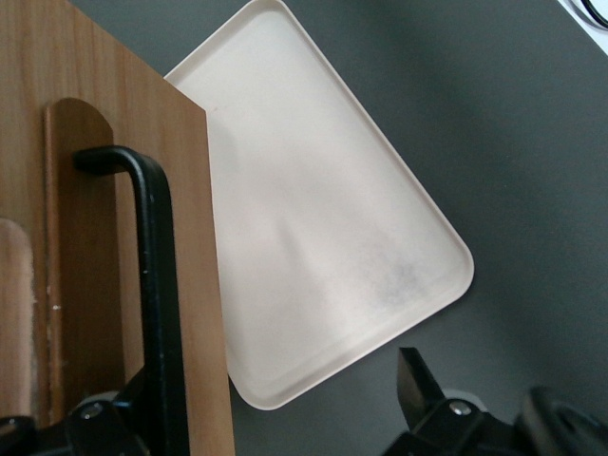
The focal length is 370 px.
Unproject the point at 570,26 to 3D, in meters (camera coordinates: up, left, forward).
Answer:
(0.183, -0.237, 0.329)

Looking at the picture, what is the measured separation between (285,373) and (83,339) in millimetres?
272

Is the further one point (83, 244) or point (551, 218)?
point (551, 218)

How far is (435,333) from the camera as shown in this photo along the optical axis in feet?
1.118

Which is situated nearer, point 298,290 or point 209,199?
point 209,199

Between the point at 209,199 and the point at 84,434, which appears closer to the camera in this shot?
the point at 84,434

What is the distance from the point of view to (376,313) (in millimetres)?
355

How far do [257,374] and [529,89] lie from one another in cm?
38.4

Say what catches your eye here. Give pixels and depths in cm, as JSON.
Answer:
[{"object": "handle", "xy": [153, 284], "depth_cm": 12.3}]

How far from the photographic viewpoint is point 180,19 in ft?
1.456

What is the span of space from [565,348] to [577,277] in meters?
0.061

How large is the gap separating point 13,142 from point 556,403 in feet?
0.610

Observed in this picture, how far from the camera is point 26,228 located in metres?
0.124

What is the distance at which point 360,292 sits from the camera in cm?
36.1

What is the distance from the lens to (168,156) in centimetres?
20.5

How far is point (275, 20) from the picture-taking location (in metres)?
0.409

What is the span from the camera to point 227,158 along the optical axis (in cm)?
41.2

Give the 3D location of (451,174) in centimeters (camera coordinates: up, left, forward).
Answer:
(5.1, -13.6, 34.7)
